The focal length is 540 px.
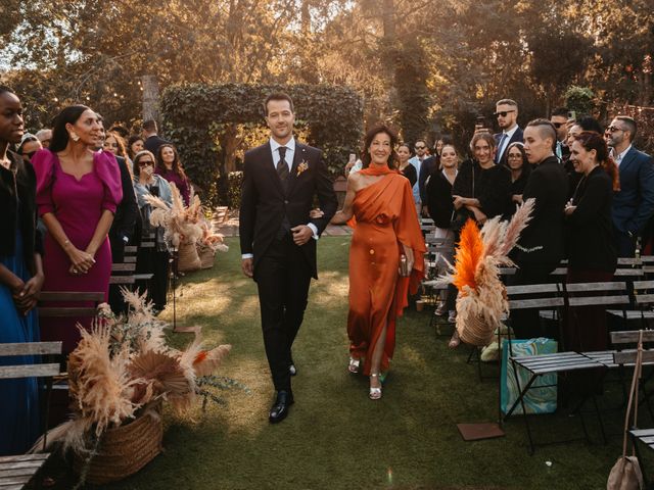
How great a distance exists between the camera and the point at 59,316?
362cm

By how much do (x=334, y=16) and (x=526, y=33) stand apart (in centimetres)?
1158

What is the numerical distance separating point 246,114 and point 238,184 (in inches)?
97.1

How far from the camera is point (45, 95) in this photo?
20.5 m

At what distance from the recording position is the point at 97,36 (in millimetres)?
20875

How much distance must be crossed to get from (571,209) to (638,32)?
999 inches

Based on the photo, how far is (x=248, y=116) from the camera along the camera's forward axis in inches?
606

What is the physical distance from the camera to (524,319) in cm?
447

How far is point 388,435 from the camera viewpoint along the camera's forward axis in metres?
3.77

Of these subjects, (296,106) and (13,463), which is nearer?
(13,463)

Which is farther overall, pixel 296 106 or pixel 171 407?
pixel 296 106

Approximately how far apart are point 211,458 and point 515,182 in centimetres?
390

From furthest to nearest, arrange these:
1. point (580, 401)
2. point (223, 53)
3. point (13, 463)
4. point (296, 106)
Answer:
point (223, 53)
point (296, 106)
point (580, 401)
point (13, 463)

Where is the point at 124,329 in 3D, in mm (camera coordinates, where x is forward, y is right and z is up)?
(3322, -1255, -522)

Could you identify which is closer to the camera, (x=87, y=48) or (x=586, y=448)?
(x=586, y=448)

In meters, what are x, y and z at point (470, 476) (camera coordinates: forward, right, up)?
(3.26, 0.87, -1.41)

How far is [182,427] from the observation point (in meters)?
3.88

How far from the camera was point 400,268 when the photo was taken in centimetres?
454

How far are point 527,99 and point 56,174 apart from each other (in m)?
28.1

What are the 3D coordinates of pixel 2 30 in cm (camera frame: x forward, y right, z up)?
(2056, -1243, 824)

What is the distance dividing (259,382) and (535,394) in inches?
88.6

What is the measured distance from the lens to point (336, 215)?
4.32 metres

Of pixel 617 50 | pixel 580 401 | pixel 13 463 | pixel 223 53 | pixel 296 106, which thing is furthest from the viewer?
pixel 617 50
